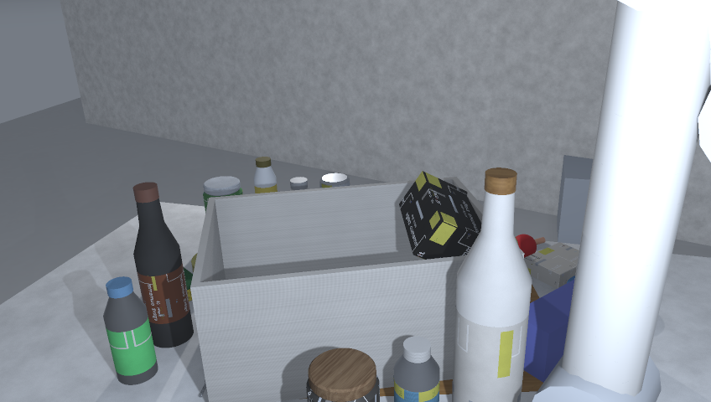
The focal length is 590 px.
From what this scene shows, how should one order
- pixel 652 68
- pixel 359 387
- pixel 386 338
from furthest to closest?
pixel 386 338, pixel 359 387, pixel 652 68

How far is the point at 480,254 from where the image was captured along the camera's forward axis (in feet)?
1.937

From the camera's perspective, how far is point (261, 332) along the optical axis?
679 millimetres

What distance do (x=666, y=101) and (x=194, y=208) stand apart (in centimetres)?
104.3

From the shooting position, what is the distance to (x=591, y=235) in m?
0.465

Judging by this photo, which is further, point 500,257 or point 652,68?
point 500,257

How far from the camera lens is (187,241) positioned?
1.134 m

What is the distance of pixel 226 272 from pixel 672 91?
693 mm

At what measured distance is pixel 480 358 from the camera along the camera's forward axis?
0.614 meters

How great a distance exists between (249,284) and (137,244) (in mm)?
217

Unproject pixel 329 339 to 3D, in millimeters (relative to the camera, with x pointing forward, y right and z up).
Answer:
(697, -31, -163)

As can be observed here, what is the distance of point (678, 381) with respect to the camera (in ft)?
2.403

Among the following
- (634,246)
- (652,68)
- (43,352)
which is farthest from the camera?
(43,352)

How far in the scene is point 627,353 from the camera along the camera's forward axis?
0.481m

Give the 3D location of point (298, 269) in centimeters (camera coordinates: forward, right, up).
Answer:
(93.9, -9.1, -10.8)

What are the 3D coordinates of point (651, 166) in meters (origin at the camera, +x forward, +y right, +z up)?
(0.417, 0.208, 0.024)

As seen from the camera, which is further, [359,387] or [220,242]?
[220,242]

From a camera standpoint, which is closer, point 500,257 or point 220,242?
point 500,257

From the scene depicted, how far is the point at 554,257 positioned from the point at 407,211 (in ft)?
0.972

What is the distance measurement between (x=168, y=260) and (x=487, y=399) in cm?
43.6

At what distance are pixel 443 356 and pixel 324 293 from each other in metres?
0.179

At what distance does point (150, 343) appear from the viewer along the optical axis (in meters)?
0.760

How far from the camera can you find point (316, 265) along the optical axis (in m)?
0.941
